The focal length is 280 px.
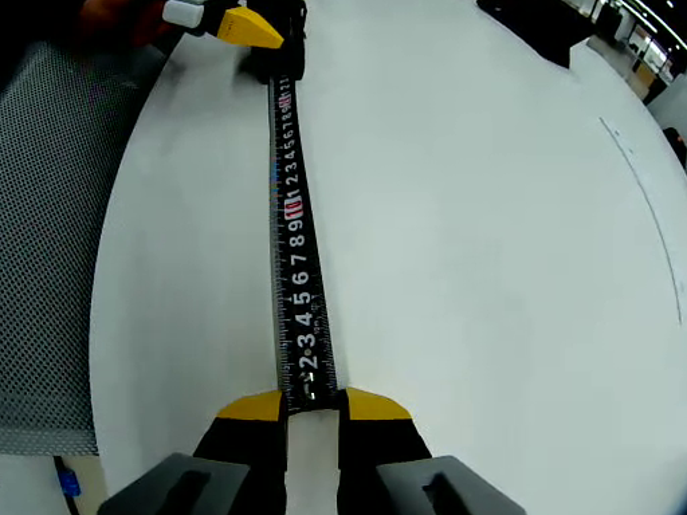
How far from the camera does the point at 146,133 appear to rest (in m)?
0.186

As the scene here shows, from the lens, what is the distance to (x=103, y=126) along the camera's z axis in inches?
7.05

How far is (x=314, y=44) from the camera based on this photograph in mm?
225

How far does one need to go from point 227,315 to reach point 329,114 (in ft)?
0.500

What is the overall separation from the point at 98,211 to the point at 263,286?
0.570 ft

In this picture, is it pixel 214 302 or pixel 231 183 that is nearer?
pixel 214 302

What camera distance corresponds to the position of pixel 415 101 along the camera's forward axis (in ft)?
0.643

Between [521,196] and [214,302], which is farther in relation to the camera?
[521,196]

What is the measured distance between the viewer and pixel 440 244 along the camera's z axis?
0.511 feet

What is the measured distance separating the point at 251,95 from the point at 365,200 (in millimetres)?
137

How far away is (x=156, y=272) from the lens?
0.145 meters

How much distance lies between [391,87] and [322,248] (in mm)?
152

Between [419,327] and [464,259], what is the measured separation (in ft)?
0.158

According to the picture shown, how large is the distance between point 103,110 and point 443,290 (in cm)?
33.5

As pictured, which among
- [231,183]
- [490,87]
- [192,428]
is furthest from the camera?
[490,87]

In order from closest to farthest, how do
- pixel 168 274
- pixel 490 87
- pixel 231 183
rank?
pixel 168 274 → pixel 231 183 → pixel 490 87

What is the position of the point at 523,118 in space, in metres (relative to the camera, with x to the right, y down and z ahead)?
(0.169, -0.124, 0.199)

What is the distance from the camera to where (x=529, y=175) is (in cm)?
17.7

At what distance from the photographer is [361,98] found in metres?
0.195

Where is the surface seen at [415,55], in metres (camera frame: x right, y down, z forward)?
(0.076, -0.196, 0.222)

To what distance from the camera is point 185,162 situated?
0.567 ft

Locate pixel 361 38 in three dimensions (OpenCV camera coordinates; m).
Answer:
(0.025, -0.227, 0.231)

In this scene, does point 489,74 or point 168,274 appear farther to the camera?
point 489,74
